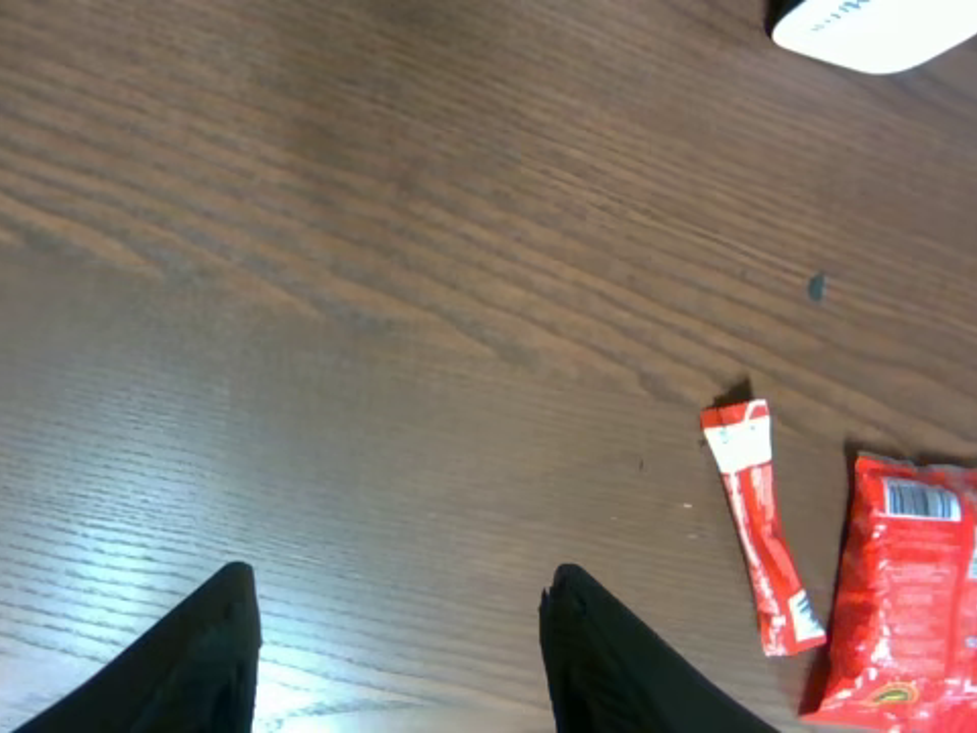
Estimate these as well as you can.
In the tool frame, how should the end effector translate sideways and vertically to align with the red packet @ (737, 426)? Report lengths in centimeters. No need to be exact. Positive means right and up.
[18, -11]

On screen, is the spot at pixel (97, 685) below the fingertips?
yes

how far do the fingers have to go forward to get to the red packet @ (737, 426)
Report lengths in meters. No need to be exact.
0.23

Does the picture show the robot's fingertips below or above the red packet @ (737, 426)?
below

